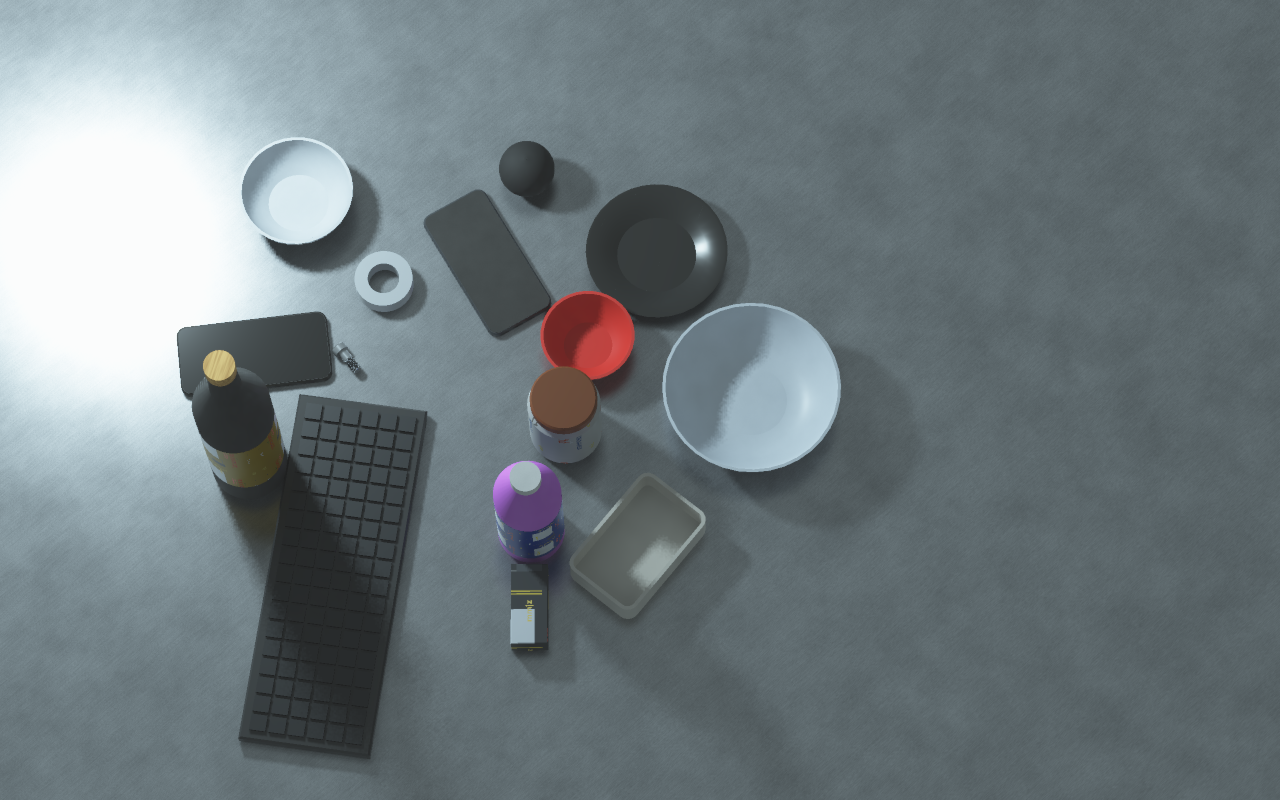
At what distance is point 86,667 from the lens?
4186 millimetres

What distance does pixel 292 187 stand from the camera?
14.238 ft

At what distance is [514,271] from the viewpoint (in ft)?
14.12

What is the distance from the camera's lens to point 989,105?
4.37 meters

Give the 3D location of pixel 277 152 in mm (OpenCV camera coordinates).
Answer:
(-369, -252, 4327)

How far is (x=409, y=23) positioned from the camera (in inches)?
173.25

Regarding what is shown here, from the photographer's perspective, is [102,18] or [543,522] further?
[102,18]

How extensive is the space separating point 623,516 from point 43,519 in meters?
0.58

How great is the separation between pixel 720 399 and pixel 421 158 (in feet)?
1.32

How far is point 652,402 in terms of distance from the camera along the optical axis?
4268 mm

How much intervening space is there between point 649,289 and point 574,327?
86 mm

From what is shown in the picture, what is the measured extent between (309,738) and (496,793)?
0.19m

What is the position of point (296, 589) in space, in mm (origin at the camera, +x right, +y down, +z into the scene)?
(-339, 187, 4191)

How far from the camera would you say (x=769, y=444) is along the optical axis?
424.6 centimetres

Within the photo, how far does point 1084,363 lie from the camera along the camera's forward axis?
4.28m
